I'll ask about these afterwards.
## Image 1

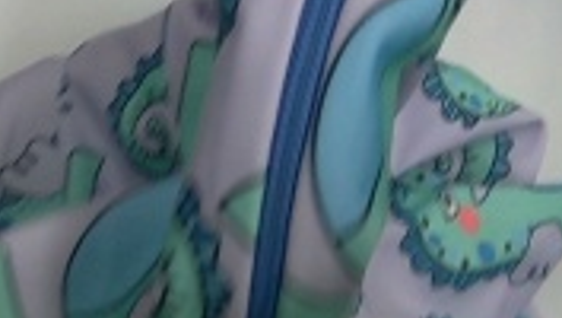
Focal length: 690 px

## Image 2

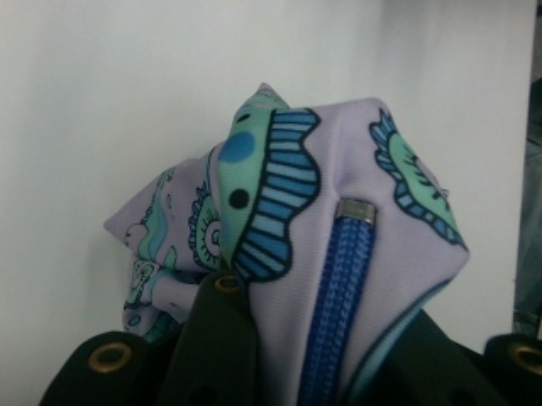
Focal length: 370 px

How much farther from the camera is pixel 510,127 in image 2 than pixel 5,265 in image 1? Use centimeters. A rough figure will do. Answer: 20cm
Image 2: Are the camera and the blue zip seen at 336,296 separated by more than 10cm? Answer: no
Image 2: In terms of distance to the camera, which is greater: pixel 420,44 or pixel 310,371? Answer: pixel 420,44
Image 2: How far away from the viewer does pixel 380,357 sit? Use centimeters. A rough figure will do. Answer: 6cm
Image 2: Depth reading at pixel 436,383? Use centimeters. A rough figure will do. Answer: 6cm
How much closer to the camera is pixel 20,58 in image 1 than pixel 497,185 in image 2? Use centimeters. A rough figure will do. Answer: 6cm
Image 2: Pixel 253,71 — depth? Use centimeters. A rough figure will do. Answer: 30cm
